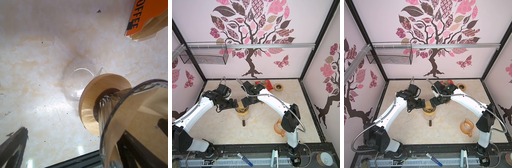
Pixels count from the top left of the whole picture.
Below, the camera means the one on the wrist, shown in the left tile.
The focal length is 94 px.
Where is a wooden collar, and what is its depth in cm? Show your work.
Position in the image: (102, 88)
Edges: (83, 125), (116, 74)
Apparent size = √((116 − 83)² + (125 − 74)²) = 61 px
True size ≈ 8.9 cm
Depth = focal length × true size / apparent size = 94 × 8.9 / 61 = 13.7 cm
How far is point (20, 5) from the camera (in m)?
0.192
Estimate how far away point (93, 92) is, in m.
0.139
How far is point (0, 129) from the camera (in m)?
0.227
